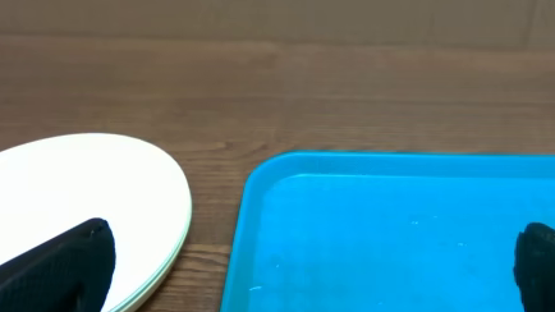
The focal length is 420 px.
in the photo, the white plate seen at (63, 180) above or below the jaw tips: above
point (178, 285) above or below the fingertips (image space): below
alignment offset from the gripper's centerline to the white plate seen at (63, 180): 20.5 centimeters to the left, then 13.7 centimeters down
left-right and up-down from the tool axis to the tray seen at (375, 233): 4.4 centimeters to the right, then 15.5 centimeters down
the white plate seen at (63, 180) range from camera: 33.3 centimeters
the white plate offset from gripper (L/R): 20.5 centimeters to the left
